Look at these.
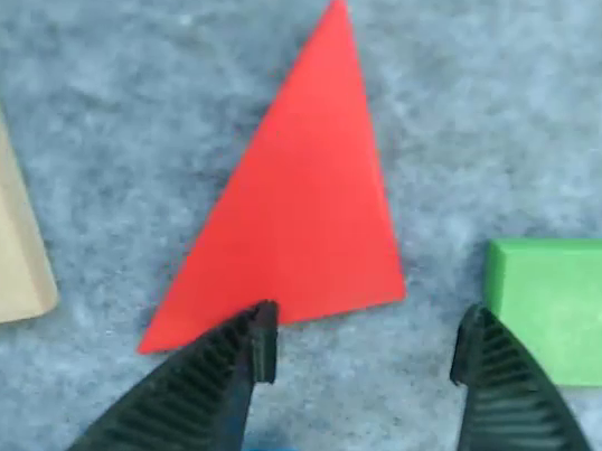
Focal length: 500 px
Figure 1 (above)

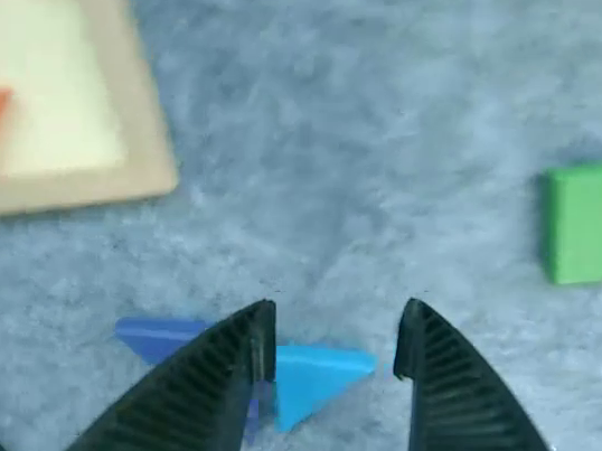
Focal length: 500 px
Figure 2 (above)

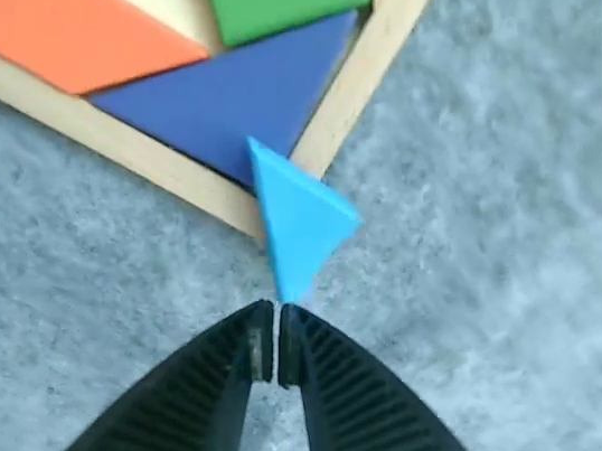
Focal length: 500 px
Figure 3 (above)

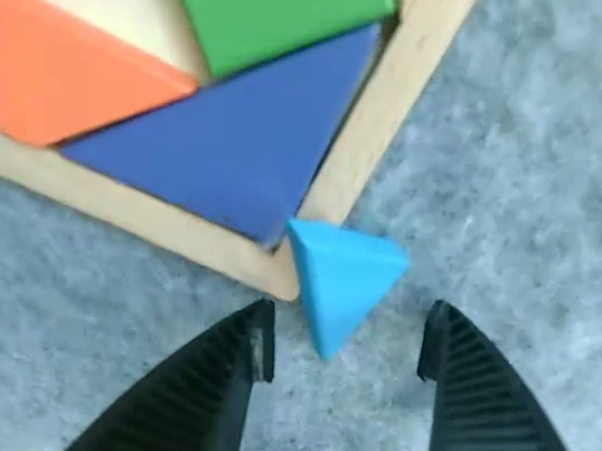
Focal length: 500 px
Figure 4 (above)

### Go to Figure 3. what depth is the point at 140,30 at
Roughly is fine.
11 centimetres

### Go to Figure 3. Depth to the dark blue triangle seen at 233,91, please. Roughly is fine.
12 centimetres

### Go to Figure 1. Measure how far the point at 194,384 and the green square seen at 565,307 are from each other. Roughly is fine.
8 centimetres

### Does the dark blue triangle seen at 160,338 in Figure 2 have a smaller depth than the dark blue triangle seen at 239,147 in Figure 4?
no

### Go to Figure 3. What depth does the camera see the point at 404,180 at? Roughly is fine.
13 centimetres

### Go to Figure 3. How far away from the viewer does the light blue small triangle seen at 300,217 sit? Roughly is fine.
12 centimetres

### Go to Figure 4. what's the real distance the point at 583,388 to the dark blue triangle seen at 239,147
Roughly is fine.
11 centimetres

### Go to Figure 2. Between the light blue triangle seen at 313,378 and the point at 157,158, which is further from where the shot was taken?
the light blue triangle seen at 313,378

